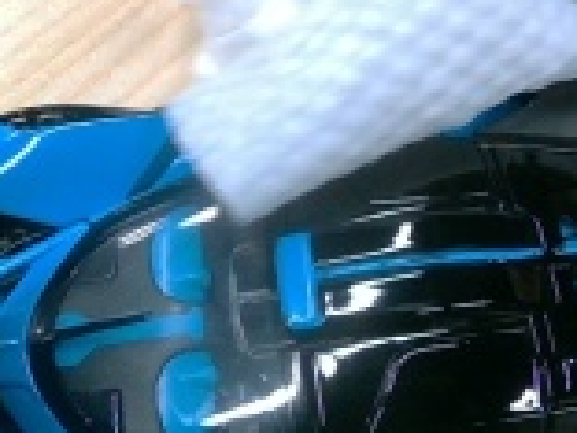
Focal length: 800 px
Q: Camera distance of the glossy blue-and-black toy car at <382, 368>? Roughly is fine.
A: 0.08 m
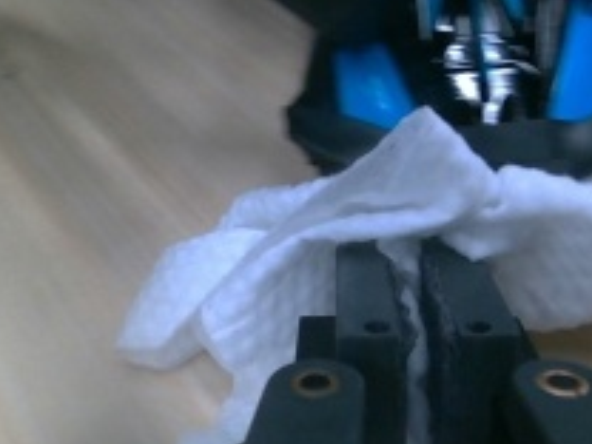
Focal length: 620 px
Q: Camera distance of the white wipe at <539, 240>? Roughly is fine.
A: 0.08 m
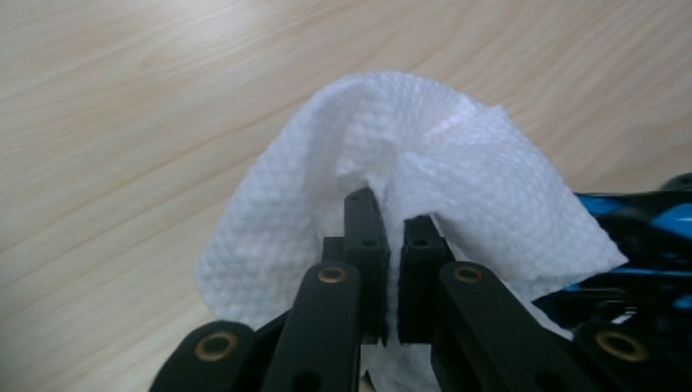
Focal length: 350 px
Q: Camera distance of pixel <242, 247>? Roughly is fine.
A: 0.09 m
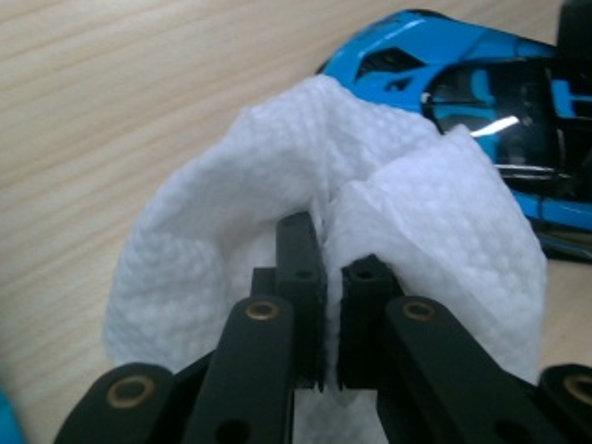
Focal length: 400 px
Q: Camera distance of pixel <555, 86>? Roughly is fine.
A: 0.11 m
